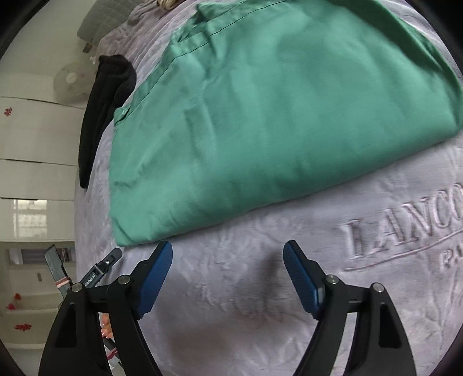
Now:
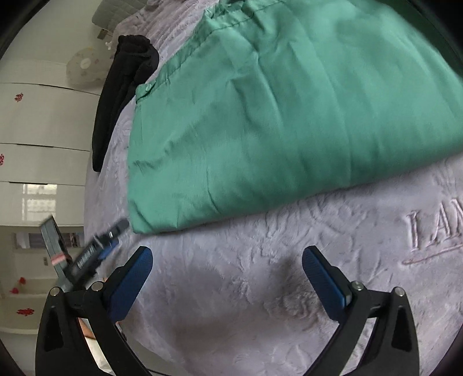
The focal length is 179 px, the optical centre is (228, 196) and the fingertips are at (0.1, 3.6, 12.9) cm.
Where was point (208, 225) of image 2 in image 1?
[174, 237]
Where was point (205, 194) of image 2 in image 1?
[167, 212]
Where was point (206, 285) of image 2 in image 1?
[177, 289]
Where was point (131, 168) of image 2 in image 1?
[112, 187]
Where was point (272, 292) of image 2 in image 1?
[227, 294]
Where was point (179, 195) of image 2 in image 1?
[150, 212]
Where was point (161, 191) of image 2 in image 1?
[136, 209]
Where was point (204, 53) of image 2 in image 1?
[167, 80]
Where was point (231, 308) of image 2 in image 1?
[199, 310]
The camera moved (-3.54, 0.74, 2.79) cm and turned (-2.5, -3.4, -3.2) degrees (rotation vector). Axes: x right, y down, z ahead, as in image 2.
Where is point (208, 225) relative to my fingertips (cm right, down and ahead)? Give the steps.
In image 1: (174, 237)
Lens distortion: too large to triangulate
Depth by eye: about 19.6 cm
Right of the camera = (x - centre x) * depth / focal length = (208 - 228) * 19.6 / 179 = -2.2 cm
Down from the camera = (y - centre y) * depth / focal length = (225 - 196) * 19.6 / 179 = 3.2 cm
Offset = (right, down, depth) - fingertips = (-2.2, 3.2, 19.6) - (0.1, 3.6, 12.9) = (-2.3, -0.4, 6.7) cm
Would closing now pinch that exact spot? no
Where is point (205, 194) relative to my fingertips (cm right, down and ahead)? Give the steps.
In image 1: (167, 212)
Lens distortion: too large to triangulate
Depth by eye: about 16.5 cm
Right of the camera = (x - centre x) * depth / focal length = (205 - 228) * 16.5 / 179 = -2.1 cm
Down from the camera = (y - centre y) * depth / focal length = (194 - 196) * 16.5 / 179 = -0.2 cm
Offset = (right, down, depth) - fingertips = (-2.1, -0.2, 16.5) - (0.1, 3.6, 12.9) = (-2.2, -3.8, 3.6) cm
Would closing now pinch that exact spot? no
